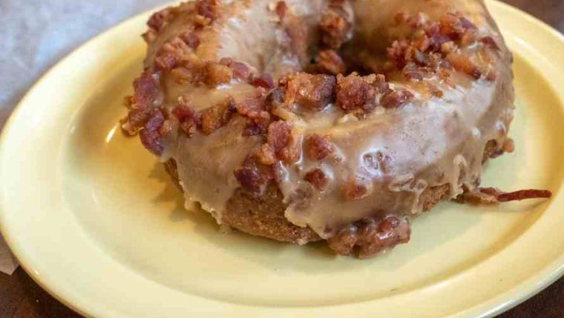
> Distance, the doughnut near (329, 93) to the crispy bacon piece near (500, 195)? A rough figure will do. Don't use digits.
Fifty-three millimetres
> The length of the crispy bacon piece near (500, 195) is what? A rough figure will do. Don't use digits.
Twenty-five millimetres
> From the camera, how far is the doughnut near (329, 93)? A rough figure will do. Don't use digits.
Two hundred seventy-nine millimetres
